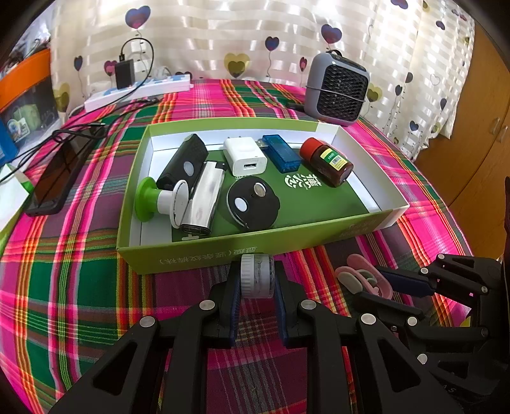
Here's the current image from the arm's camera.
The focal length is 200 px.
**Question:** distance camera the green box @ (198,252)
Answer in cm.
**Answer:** 10.5 centimeters, roughly.

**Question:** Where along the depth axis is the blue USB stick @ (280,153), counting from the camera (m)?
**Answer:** 0.191 meters from the camera.

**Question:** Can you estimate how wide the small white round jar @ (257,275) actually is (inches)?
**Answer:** Around 0.7 inches across.

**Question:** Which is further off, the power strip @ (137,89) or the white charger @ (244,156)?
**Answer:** Farther: the power strip

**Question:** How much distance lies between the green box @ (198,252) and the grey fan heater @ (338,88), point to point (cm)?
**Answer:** About 32.9 centimeters apart.

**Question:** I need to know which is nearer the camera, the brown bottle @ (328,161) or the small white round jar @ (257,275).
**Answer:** Pretty sure it's the small white round jar.

